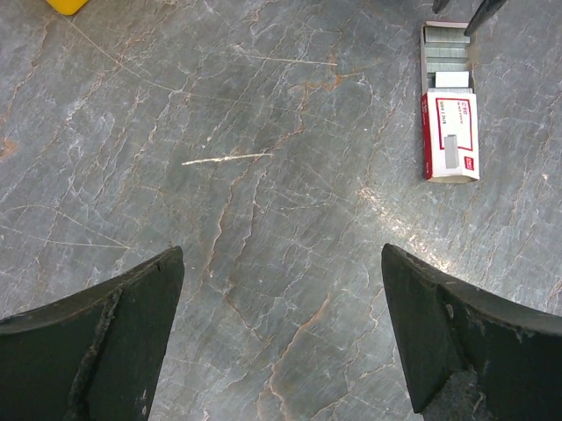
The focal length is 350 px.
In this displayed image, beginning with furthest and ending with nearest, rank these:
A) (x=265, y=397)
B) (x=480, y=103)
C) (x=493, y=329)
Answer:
(x=480, y=103) > (x=265, y=397) > (x=493, y=329)

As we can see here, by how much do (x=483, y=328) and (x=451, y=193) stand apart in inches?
8.59

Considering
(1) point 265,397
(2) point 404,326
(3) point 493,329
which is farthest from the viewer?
(1) point 265,397

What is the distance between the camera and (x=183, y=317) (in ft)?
0.84

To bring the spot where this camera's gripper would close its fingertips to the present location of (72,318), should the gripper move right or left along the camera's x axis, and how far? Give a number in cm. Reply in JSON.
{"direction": "left", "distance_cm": 4.5}

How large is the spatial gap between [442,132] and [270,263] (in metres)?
0.16

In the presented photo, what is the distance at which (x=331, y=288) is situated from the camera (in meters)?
0.26

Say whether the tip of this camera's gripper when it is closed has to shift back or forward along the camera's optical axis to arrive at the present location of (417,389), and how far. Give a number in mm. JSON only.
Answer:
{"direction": "back", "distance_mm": 40}

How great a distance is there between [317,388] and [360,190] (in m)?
0.15

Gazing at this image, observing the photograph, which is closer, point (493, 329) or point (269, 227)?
point (493, 329)

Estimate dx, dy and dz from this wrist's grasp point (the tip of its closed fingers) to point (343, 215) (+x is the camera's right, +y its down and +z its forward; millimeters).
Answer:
(46, -16, 115)

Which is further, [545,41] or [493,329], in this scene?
[545,41]

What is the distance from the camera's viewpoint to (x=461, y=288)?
0.10m

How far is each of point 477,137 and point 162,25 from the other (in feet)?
0.85

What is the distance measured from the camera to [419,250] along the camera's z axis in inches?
10.41

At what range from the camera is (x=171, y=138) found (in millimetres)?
265

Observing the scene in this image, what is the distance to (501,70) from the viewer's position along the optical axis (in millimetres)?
278

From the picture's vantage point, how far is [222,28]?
273mm

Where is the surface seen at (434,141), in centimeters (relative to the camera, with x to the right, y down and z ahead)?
(11.0, -5.2, 25.5)

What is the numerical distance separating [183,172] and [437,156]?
0.19m

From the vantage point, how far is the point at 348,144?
269 mm

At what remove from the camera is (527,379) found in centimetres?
6.0

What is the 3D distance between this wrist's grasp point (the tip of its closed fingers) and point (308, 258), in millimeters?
115

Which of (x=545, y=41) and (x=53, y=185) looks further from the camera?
(x=545, y=41)

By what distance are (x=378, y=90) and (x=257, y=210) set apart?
0.14 meters

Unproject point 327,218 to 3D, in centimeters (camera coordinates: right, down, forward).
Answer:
(3.2, 0.6, 26.4)

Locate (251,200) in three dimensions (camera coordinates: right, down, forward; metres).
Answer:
(-0.027, -0.008, 0.263)
